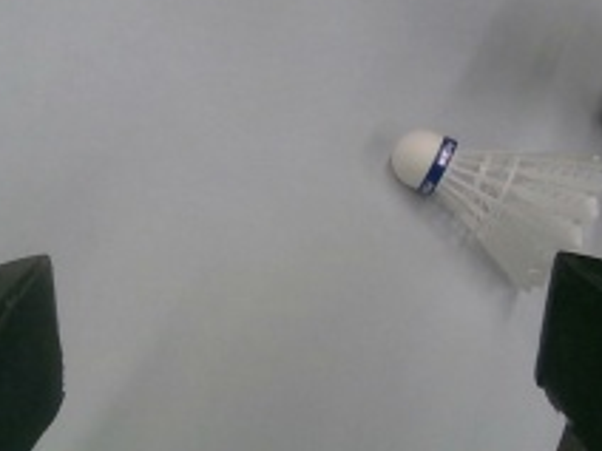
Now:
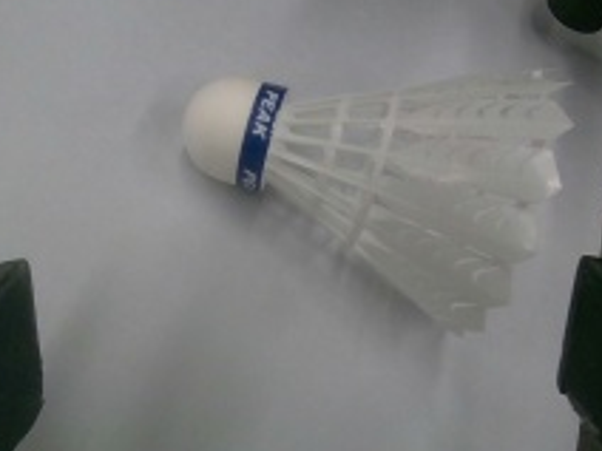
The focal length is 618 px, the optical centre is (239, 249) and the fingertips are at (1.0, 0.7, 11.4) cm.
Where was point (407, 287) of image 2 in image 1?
[501, 259]
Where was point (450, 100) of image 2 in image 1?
[547, 164]
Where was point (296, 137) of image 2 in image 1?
[460, 169]
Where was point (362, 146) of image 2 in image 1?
[496, 179]
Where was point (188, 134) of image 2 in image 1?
[396, 158]
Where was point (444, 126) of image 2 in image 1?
[543, 176]
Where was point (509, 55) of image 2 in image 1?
[582, 137]
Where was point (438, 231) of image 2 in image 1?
[528, 230]
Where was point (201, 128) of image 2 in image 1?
[405, 155]
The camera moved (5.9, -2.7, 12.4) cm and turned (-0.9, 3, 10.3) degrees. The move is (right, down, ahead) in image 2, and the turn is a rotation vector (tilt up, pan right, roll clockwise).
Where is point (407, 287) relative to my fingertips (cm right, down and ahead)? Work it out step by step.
Same point in image 1: (501, 259)
Lens distortion: small
With the camera's turn undone = (501, 259) rotated by (0.9, -3, -10.3) degrees = (461, 206)
Parallax in y = 206 - 287 = -81 px
Pixels from centre = 206 - 249 = -43 px
Depth = (focal length * move down - pixels from centre * move ahead) / parallax = (618 * (-2.7) - (-43) * 12.4) / (-81) = (-1668.6 - (-533.2)) / (-81) = -1135.4 / (-81) = 14.0 cm
Right of the camera = (x - centre x) * depth / focal length = (407 - 239) * 14.0 / 618 = 3.8 cm
Down from the camera = (y - centre y) * depth / focal length = (287 - 249) * 14.0 / 618 = 0.9 cm
Offset = (right, down, depth) - fingertips = (3.8, 0.9, 14.0) - (1.0, 0.7, 11.4) = (2.8, 0.2, 2.6) cm
Between the fingers? no
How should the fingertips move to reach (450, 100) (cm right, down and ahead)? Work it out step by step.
Same point in image 1: (547, 164)
Lens distortion: small, but the shift is too small to rely on once the turn is undone
Depth by eye ~ 13.2 cm
Right of the camera = (x - centre x) * depth / focal length = (450 - 239) * 13.2 / 618 = 4.5 cm
Down from the camera = (y - centre y) * depth / focal length = (100 - 249) * 13.2 / 618 = -3.2 cm
Offset = (right, down, depth) - fingertips = (4.5, -3.2, 13.2) - (1.0, 0.7, 11.4) = (3.5, -3.9, 1.8) cm
Between the fingers? no
